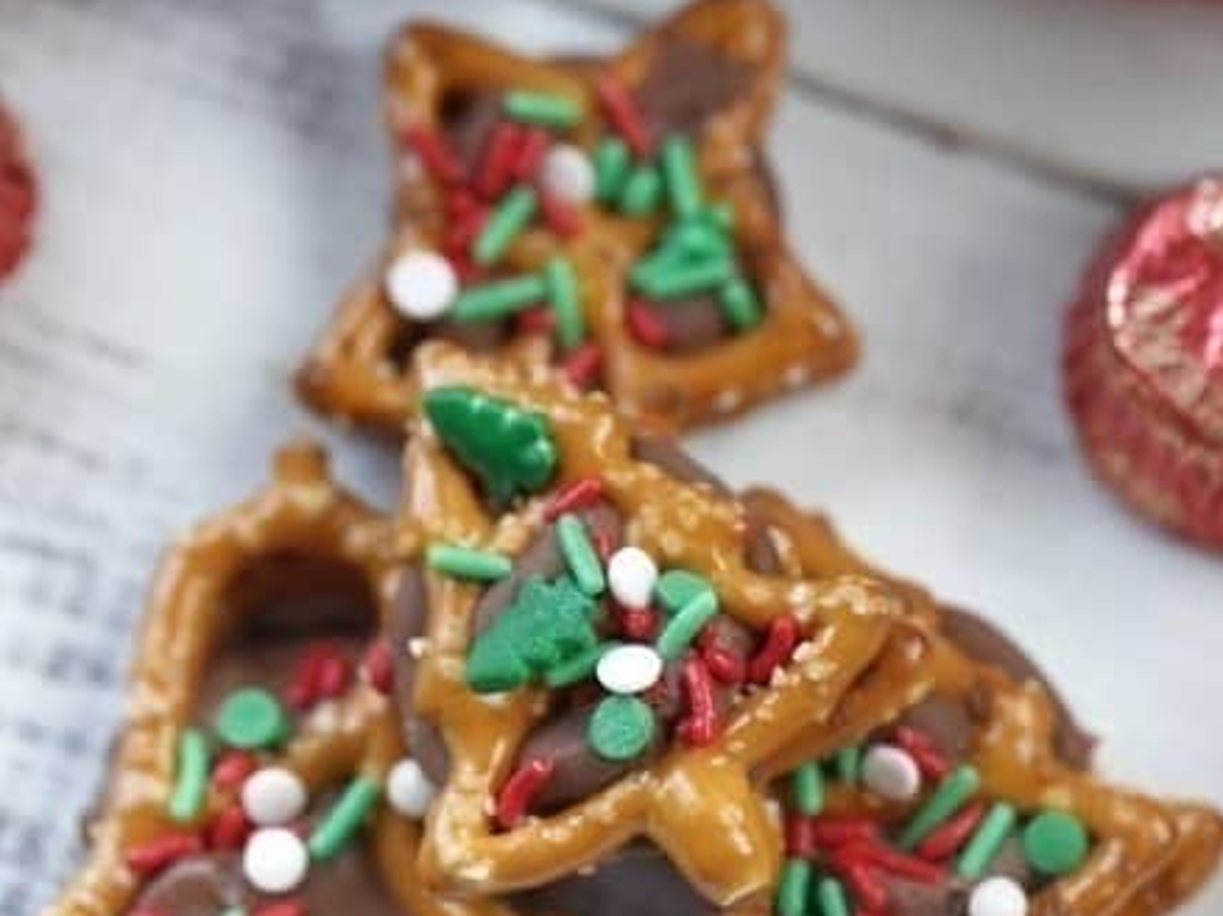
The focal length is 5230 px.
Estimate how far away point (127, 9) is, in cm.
42.3
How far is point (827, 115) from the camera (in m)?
0.424
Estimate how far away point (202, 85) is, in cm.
42.2
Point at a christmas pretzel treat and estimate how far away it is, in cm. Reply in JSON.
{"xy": [277, 839], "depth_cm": 38.9}
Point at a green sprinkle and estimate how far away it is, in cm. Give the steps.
Pixel: (495, 439)
Edges: (428, 392), (548, 478)
Span in pixels = sqrt((548 - 428)**2 + (478 - 392)**2) = 148 px
Actual span ~ 1.1 cm
Distance from the camera = focal length * actual span / span in pixels = 5230 * 1.1 / 148 = 38.9 cm
